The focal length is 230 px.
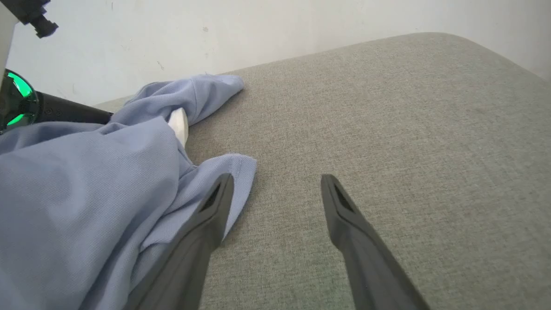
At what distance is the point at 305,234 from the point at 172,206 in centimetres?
9.6

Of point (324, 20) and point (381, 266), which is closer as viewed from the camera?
point (381, 266)

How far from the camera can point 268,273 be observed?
14.6 cm

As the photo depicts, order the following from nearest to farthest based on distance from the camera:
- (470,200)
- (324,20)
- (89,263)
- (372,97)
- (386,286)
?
(386,286)
(89,263)
(470,200)
(372,97)
(324,20)

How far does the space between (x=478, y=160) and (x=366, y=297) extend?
0.584ft

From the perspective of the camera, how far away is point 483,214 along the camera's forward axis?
0.15 metres

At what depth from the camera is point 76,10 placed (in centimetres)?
41.1

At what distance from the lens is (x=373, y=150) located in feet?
0.64

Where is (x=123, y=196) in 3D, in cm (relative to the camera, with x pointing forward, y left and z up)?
(13.9, 9.2, -2.5)

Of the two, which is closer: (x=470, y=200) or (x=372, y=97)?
(x=470, y=200)

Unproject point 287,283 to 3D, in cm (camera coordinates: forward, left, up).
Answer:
(14.1, -0.7, -7.9)

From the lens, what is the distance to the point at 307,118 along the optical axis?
9.38 inches

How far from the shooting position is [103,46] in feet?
1.51

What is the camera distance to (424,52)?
0.32m

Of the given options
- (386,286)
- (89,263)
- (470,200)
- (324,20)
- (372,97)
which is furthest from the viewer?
(324,20)

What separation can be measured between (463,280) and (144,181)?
20.1 cm

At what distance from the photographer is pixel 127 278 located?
13.6 centimetres

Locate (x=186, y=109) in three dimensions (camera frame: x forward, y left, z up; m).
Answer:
(0.238, 0.093, 0.047)

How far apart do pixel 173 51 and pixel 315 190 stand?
1.520ft

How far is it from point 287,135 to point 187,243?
165mm

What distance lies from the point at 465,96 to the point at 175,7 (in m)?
0.48

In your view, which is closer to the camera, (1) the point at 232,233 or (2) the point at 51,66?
(1) the point at 232,233

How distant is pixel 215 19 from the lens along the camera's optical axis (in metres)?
0.44
